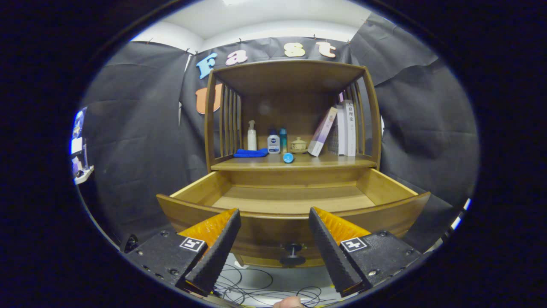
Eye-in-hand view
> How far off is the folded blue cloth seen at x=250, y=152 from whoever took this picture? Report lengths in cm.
58.9 cm
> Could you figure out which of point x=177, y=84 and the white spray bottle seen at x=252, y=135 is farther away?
point x=177, y=84
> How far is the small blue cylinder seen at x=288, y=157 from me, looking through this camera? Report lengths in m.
0.420 m
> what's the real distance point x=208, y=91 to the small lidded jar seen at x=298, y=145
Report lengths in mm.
459 mm
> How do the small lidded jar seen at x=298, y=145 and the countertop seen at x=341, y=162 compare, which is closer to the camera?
the countertop
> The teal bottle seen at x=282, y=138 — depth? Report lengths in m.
0.686 m
